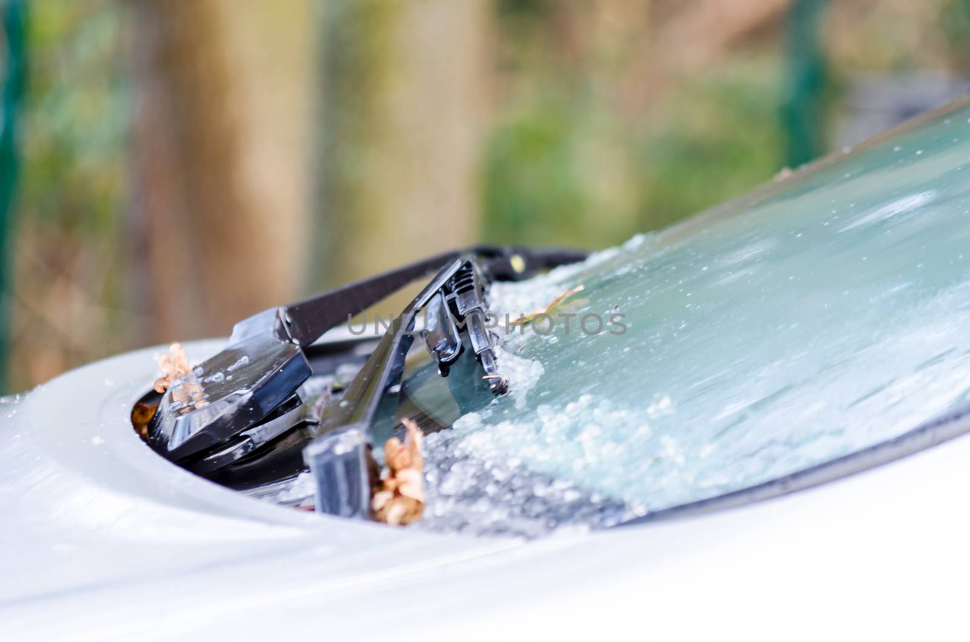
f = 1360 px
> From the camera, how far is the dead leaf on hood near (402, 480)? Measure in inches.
27.7 inches
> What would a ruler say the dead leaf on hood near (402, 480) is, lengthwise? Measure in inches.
2.2 inches
